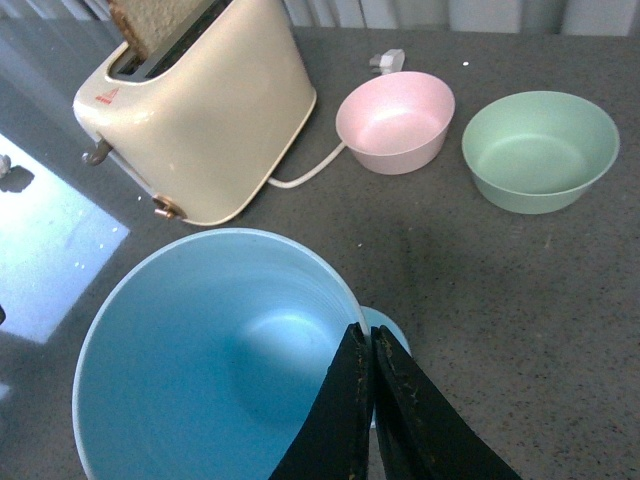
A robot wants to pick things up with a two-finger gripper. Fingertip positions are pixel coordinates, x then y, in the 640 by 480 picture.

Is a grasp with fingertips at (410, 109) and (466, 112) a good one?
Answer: No

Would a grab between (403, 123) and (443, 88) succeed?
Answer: Yes

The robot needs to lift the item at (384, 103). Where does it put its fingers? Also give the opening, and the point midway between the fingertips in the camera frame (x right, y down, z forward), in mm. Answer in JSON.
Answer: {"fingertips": [[423, 126], [464, 115]], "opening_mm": 42, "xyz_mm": [126, -126, 405]}

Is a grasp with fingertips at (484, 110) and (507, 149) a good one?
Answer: Yes

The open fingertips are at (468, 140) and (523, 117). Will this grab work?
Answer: No

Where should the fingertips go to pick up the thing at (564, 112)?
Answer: [[572, 166], [622, 172]]

